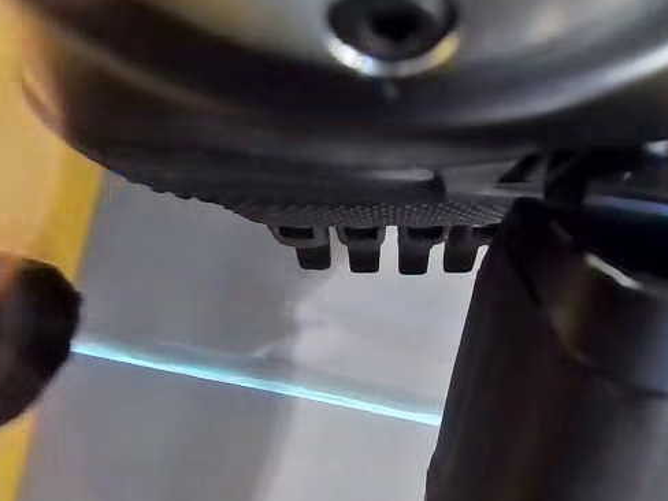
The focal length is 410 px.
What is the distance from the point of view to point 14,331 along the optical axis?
0.154 m

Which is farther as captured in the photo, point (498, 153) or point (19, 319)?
point (19, 319)

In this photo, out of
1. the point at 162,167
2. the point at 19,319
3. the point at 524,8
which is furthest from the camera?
the point at 19,319

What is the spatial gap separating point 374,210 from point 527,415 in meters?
0.046

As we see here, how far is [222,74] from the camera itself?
0.048 metres

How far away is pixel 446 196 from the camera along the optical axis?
0.068 metres

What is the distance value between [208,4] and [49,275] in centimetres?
15.1

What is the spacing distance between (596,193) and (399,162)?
0.025 meters

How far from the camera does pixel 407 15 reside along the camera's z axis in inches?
1.66

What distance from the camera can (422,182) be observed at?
60 millimetres

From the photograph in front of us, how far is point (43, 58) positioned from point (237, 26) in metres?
0.024

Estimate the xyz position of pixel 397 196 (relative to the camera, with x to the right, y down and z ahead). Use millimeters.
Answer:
(11, -9, 69)

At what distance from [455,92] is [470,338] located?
3.6cm

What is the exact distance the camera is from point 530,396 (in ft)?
0.152

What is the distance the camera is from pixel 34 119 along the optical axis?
18.2 cm

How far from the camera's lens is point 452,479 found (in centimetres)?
5.9

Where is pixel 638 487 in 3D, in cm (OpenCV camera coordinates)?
(3.5, 2.7, 4.0)

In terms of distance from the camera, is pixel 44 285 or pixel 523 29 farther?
pixel 44 285

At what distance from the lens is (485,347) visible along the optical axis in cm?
5.6

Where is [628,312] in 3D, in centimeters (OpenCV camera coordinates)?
(3.0, 0.6, 3.8)

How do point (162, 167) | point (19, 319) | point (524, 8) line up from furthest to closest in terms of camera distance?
point (19, 319) → point (162, 167) → point (524, 8)

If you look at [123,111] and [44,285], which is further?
[44,285]
